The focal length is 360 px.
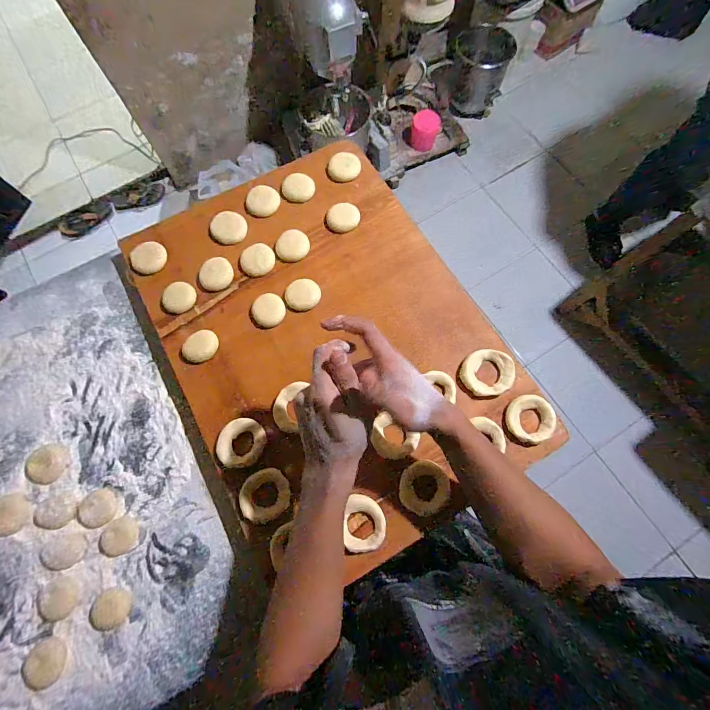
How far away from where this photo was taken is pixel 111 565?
0.480m

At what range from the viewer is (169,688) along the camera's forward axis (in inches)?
17.40

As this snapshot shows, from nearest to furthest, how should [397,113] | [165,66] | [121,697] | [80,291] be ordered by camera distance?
[121,697], [80,291], [165,66], [397,113]

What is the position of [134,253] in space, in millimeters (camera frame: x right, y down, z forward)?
(-342, -157, 560)

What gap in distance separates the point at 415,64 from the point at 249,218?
1426 mm

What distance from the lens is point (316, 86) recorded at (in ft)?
4.678

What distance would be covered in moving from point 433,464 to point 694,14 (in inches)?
99.87

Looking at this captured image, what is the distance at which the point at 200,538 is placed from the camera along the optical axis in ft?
1.615

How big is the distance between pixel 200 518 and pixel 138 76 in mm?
1642

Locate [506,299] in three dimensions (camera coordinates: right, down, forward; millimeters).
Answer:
(725, -263, 1730)

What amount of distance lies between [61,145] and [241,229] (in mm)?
1985

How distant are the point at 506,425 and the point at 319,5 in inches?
54.66

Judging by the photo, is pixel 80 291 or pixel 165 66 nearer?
pixel 80 291

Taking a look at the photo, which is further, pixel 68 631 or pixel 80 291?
pixel 80 291

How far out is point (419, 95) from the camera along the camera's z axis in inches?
63.68

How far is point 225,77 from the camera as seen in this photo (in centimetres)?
149.8

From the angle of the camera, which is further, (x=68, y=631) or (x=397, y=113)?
(x=397, y=113)

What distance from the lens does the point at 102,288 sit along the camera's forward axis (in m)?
0.604

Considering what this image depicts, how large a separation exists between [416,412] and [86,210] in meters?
2.087

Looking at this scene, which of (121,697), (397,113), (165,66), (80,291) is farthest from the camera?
(397,113)

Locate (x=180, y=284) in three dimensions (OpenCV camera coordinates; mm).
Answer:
(-268, -109, 556)

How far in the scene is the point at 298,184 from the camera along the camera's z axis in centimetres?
60.2

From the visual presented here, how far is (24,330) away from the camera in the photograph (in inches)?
22.75
